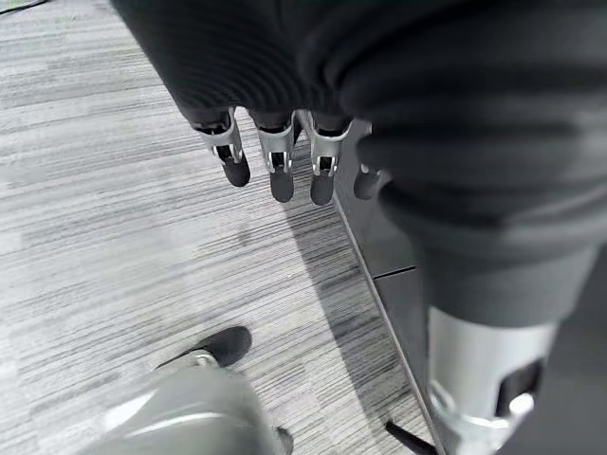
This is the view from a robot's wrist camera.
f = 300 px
the spot at (469, 364) z-depth: 8.5 cm
depth to the spot at (89, 169): 58.3 cm
range delta the spot at (188, 230) minus the spot at (484, 293): 53.2 cm
